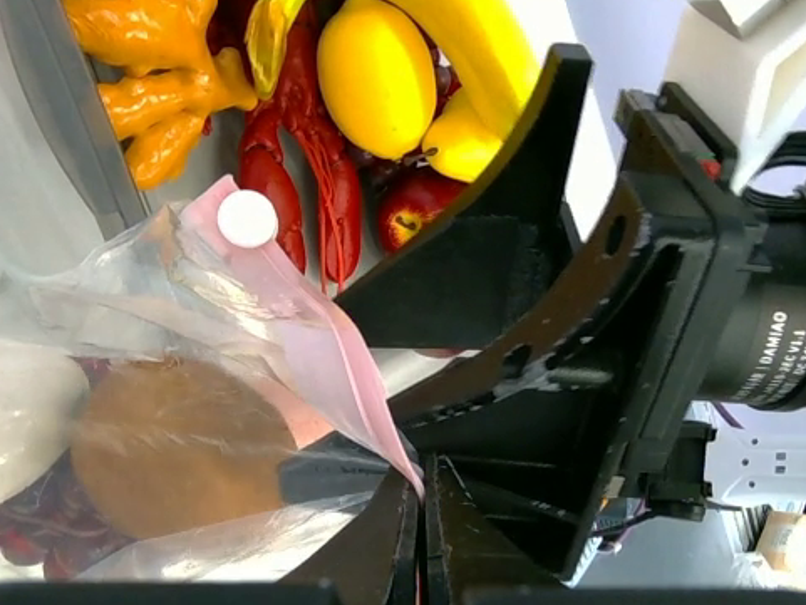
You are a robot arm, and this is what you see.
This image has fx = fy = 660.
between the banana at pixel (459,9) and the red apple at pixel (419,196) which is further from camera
Looks like the red apple.
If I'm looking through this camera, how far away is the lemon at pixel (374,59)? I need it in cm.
Maybe 36.0 cm.
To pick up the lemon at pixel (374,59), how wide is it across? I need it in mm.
Around 72 mm across.
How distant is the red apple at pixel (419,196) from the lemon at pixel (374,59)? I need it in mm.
About 91 mm.
